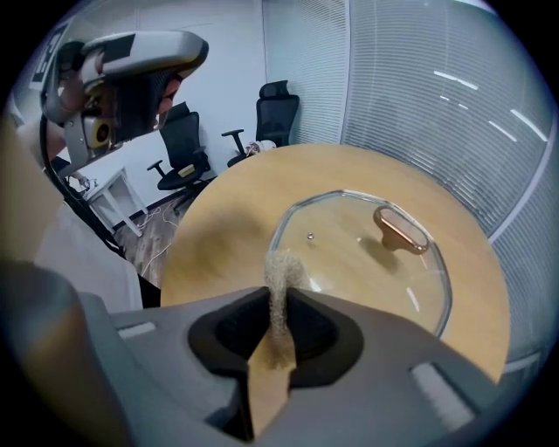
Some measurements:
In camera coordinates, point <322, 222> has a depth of 8.6 inches.
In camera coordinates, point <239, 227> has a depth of 8.5 inches.
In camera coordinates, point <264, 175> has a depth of 13.7 inches.
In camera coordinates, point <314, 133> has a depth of 40.0 inches.
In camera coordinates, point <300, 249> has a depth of 7.2 inches.
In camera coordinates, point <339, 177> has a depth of 13.3 inches.
